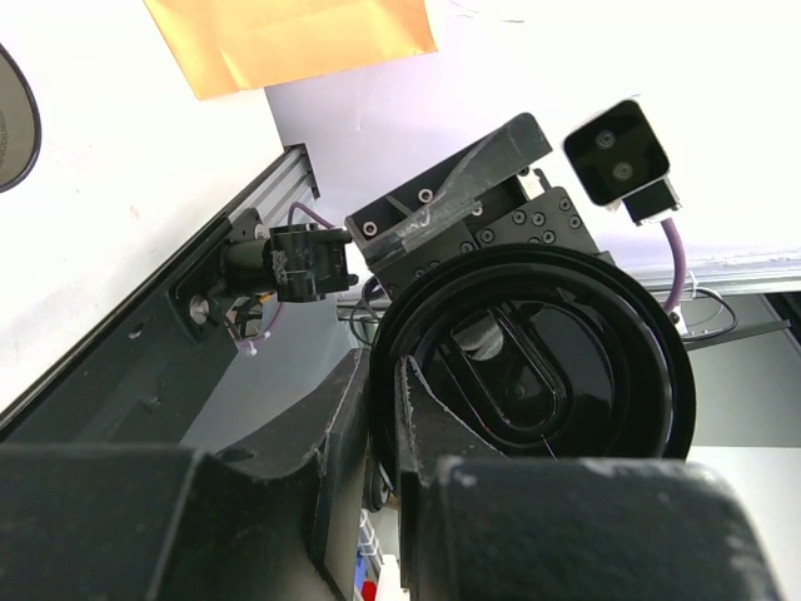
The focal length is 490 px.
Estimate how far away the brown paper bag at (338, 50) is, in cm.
50.3
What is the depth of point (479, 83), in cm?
69.1
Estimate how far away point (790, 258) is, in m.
0.772
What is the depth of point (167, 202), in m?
0.486
